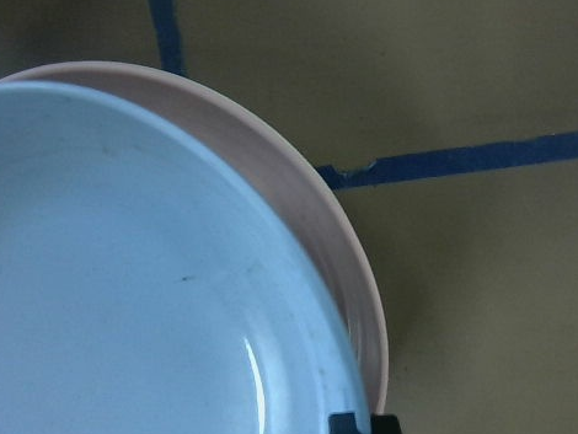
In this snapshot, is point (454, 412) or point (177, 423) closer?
point (177, 423)

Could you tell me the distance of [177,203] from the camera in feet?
0.583

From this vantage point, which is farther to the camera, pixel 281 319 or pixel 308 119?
pixel 308 119

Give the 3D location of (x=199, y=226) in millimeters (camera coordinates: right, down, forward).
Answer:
(-28, 3, 180)

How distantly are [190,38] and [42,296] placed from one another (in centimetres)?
10.6

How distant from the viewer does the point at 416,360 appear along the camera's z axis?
230 mm

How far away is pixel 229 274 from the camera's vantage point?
0.603 feet

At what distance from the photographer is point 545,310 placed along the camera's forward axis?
0.217 meters

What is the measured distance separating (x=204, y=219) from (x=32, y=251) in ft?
0.210

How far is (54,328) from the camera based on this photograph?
202 millimetres

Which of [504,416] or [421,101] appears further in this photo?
[504,416]

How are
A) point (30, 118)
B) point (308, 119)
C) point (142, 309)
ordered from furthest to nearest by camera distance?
point (308, 119), point (142, 309), point (30, 118)

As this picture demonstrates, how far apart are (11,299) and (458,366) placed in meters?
0.170

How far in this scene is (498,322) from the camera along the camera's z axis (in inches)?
8.69

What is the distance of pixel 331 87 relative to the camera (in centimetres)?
21.2

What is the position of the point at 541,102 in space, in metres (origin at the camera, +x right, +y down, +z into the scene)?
(0.090, -0.041, 0.201)

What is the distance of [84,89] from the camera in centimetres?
16.3

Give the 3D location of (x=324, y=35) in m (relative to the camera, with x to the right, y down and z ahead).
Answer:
(0.013, -0.065, 0.208)

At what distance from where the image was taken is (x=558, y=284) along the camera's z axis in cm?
21.4

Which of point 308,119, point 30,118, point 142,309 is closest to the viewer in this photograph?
point 30,118

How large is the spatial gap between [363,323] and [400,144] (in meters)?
0.068

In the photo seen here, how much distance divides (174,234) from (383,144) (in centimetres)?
8.4

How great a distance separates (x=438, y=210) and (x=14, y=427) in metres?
0.176
